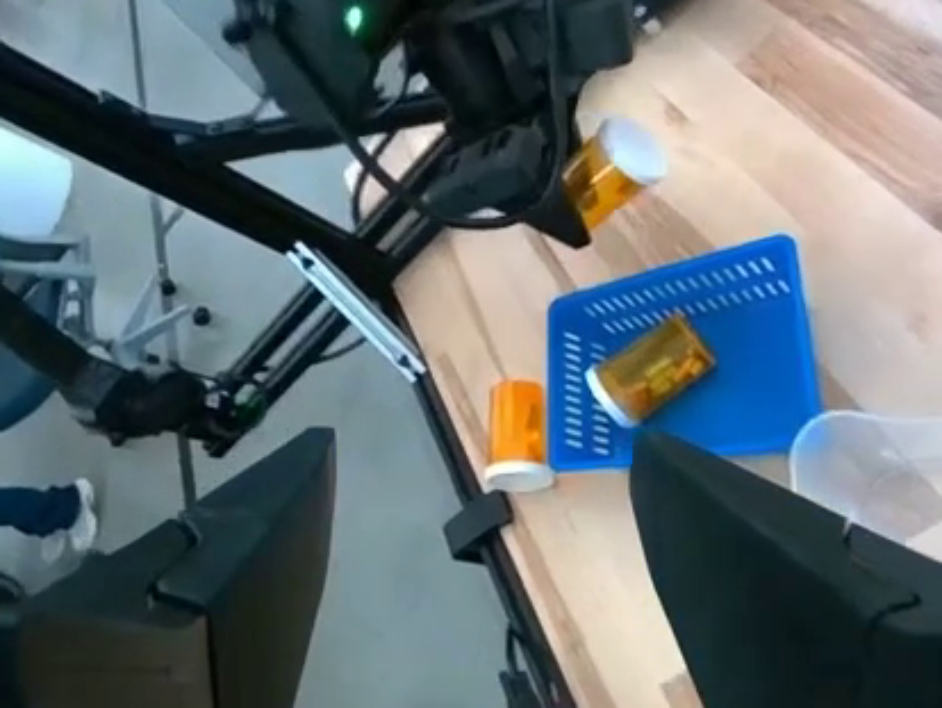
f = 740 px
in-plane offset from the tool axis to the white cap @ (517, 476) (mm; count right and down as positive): 55, 202
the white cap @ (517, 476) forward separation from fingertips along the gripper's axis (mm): 322
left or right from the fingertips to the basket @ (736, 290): right
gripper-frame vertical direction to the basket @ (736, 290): down
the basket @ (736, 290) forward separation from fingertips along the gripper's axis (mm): 314
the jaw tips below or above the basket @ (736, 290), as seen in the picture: below
